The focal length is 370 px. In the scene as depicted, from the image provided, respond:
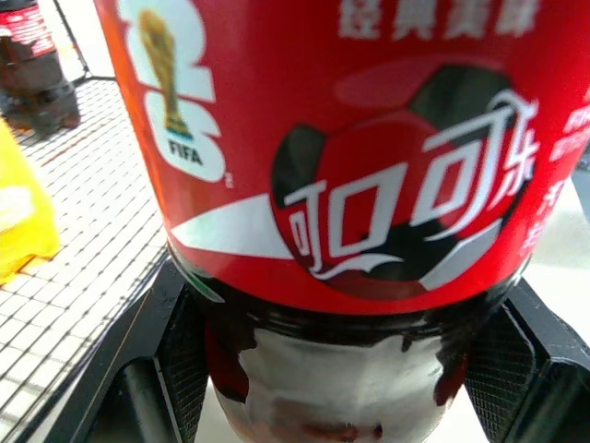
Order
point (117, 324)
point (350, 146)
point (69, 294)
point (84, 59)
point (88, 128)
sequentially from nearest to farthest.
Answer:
point (350, 146) → point (117, 324) → point (69, 294) → point (88, 128) → point (84, 59)

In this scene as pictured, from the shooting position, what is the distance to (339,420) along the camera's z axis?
6.2 cm

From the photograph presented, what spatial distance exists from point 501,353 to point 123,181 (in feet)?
0.873

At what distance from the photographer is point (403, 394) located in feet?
0.200

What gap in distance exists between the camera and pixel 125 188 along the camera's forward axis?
10.27 inches

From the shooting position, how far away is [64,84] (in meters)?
0.303

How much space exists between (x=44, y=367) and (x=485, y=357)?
180 mm

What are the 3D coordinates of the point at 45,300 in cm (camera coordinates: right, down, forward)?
(-13.1, 4.1, 19.0)

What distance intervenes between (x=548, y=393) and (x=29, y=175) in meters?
0.233

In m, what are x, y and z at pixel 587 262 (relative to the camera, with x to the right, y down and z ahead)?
(0.153, 0.021, 0.187)

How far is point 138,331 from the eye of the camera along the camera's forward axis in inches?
2.36

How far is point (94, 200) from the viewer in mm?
252

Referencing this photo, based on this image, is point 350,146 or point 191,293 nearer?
point 350,146

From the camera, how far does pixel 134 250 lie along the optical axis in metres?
0.215

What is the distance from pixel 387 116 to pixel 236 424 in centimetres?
6.9

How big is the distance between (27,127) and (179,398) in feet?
1.124

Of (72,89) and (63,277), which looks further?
(72,89)

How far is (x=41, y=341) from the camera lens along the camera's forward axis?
0.566 feet

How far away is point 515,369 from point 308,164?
0.052m

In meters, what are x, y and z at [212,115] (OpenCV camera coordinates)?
(-0.010, -0.013, 0.043)

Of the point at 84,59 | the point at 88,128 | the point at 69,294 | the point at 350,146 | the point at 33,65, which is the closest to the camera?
the point at 350,146

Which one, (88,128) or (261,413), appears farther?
(88,128)

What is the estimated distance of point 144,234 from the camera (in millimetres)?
225
